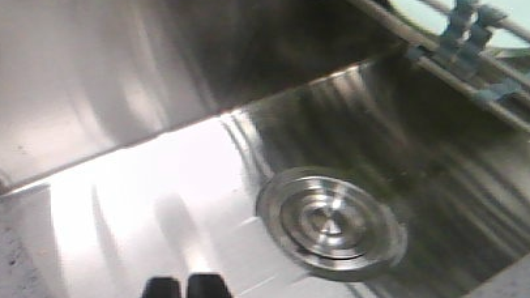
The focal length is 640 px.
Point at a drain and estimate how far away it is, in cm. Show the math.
Pixel: (323, 220)
Edges: (267, 184), (390, 266)
Apparent span = √((390 − 267)² + (266 − 184)²) = 148 px
Physical span ≈ 13.3 cm
Distance = focal length × physical span / apparent span = 640 × 13.3 / 148 = 57.5 cm
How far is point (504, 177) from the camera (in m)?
0.625
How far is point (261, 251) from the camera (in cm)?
56.4
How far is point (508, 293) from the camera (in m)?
0.291
